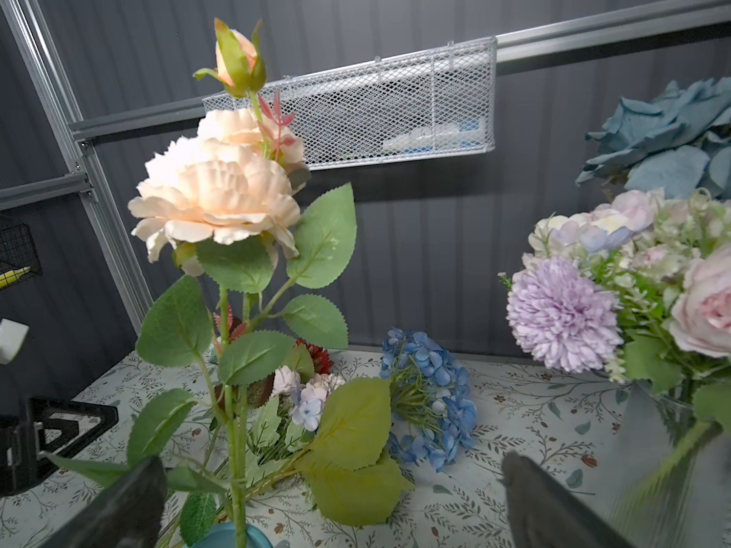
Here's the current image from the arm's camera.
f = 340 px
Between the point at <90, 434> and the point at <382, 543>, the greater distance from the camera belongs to the point at <382, 543>.
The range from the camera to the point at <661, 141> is 10.5 inches.
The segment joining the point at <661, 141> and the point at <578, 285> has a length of 5.7 inches.
